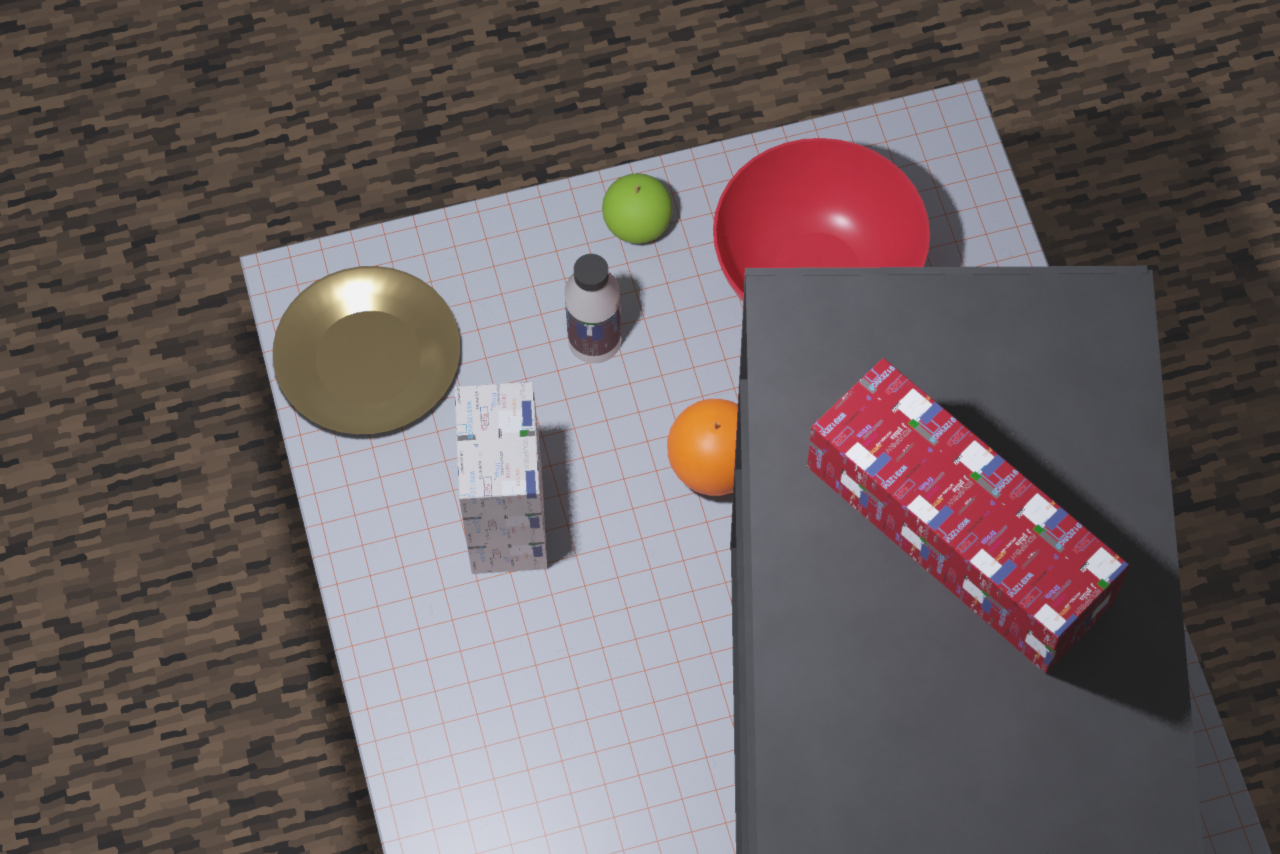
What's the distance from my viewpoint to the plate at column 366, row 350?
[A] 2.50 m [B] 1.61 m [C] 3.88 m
A
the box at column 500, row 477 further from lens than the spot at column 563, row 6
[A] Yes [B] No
B
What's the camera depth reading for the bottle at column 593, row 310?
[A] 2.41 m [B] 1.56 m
A
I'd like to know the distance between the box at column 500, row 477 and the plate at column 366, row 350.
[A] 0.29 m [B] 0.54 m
A
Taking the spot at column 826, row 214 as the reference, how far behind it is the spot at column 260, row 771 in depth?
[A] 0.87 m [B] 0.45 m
B
